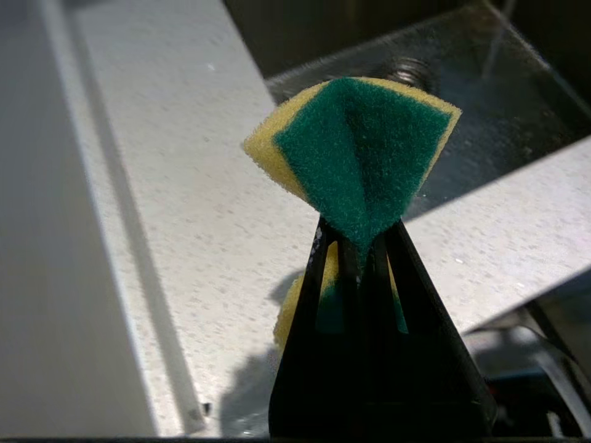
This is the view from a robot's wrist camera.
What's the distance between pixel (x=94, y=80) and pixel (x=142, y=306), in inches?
9.9 in.
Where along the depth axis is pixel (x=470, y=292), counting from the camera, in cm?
30.7 cm.
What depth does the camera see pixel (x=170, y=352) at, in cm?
28.8 cm.
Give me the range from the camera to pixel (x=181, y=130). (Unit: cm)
39.0 cm.
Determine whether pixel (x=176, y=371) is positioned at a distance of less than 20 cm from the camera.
No.
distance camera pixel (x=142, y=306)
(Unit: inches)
11.1 in.
